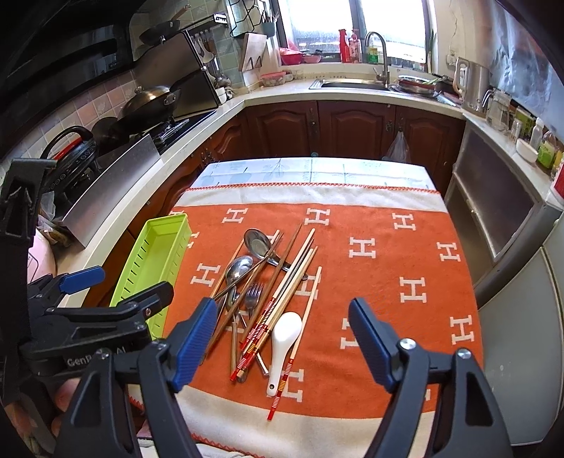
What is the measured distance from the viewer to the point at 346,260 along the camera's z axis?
341 millimetres

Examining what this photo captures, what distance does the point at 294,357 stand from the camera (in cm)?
25.5

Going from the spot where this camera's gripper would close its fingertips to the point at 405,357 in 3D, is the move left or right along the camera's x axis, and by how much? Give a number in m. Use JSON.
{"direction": "right", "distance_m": 0.048}

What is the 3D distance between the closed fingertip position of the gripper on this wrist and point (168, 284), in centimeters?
8.9

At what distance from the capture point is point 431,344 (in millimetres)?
224

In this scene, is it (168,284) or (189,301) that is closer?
(168,284)

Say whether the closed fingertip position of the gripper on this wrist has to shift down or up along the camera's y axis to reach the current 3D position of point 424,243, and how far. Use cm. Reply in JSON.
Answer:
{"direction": "up", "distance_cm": 3.6}

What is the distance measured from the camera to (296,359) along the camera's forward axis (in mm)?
253

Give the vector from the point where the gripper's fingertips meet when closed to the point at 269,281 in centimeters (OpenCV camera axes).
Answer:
(-2.1, 2.2, 19.6)

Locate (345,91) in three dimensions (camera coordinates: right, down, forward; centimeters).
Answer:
(27.8, -66.5, 74.9)

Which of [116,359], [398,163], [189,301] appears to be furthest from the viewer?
[398,163]

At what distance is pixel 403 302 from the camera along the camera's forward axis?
0.276 metres

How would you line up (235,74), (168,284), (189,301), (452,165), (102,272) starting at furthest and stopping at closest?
1. (235,74)
2. (452,165)
3. (189,301)
4. (102,272)
5. (168,284)

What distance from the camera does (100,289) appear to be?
13.79 inches

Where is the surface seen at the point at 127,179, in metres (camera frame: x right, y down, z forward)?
(-0.401, -0.164, 0.433)

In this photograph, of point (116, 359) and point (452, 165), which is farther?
point (452, 165)

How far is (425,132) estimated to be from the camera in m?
0.763

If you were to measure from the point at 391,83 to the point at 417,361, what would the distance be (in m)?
1.479

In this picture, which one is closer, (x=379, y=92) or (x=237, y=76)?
(x=379, y=92)

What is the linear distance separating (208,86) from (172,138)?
35.4 cm

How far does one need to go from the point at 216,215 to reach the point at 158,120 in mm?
560

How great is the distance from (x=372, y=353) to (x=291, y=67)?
1.568 meters

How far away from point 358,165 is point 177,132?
0.655 meters

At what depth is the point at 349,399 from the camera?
206 mm

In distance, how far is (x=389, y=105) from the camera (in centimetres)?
73.2

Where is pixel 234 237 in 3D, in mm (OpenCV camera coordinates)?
(-93, -10, 410)

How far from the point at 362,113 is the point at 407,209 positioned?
0.667 m
